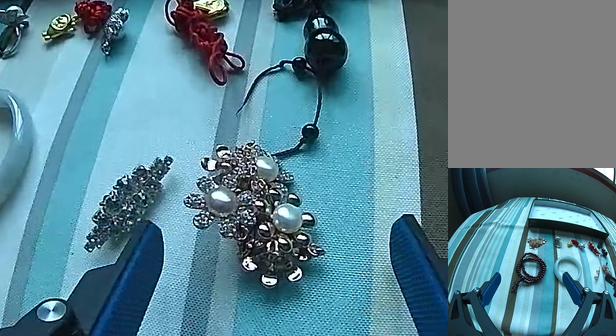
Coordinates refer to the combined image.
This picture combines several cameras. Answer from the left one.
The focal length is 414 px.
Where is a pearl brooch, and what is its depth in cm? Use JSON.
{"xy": [256, 211], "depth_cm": 12.3}
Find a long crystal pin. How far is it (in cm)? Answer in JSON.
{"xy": [131, 200], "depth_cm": 13.8}
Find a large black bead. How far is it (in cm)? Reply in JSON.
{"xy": [325, 38], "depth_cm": 15.7}
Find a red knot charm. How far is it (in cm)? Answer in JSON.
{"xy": [198, 34], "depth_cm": 17.2}
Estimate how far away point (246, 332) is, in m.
0.117
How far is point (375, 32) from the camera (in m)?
0.174
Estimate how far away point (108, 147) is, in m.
0.159
